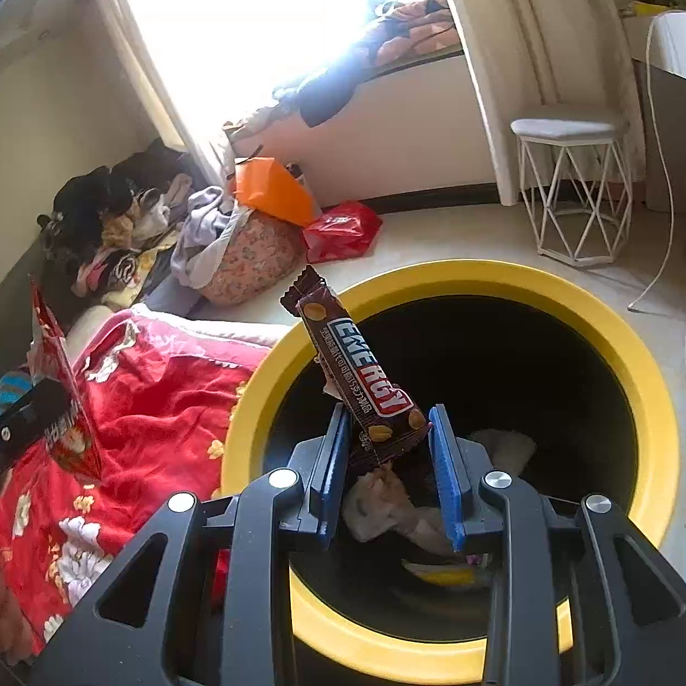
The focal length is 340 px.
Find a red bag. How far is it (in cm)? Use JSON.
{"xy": [340, 231], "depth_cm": 142.2}
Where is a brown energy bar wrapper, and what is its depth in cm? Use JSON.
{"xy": [357, 366], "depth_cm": 11.7}
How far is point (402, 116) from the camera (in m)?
1.170
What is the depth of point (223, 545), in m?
0.064
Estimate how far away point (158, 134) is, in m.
1.549
